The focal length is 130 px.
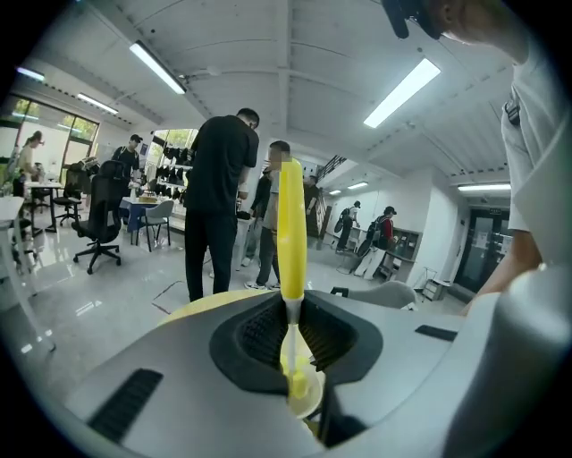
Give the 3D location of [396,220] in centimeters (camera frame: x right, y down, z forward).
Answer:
(287.2, -14.9, 300.3)

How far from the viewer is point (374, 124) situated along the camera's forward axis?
1.372m

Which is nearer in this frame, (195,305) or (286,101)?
(195,305)

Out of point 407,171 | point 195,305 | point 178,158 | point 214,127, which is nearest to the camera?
point 195,305

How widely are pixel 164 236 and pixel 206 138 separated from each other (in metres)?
2.355

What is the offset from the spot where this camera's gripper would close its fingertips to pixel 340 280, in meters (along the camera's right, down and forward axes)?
(1.015, 0.993, 2.283)

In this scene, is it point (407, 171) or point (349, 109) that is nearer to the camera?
point (349, 109)

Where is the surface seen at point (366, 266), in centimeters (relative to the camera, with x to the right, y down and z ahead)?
(174.3, 88.3, 266.1)

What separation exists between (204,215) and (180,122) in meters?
3.882

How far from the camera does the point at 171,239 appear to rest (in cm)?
202.9

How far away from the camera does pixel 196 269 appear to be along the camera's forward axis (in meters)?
0.890

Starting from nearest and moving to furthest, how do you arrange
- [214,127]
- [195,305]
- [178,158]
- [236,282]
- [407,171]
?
[195,305] < [214,127] < [236,282] < [178,158] < [407,171]

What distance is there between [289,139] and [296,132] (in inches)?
8.67

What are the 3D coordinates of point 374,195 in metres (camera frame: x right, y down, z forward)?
(3.015, -1.075, 4.190)

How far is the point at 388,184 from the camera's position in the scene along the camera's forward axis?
11.593ft

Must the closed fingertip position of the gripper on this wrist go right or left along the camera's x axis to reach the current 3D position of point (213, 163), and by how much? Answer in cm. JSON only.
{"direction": "left", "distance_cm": 47.2}

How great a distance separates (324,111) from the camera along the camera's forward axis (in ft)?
6.111

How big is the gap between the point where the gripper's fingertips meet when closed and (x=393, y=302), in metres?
0.872

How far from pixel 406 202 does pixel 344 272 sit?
93.84 inches

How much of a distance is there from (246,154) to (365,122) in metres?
1.713

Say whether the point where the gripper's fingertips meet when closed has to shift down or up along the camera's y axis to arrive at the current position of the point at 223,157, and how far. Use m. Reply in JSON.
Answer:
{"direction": "up", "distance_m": 0.477}

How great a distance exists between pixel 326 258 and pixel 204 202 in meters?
3.068

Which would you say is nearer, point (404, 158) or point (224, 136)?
point (224, 136)

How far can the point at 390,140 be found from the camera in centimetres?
191.5

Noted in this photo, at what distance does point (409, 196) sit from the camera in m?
2.643

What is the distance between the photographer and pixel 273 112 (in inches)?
86.40

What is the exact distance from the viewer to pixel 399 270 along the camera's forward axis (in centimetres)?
229.1
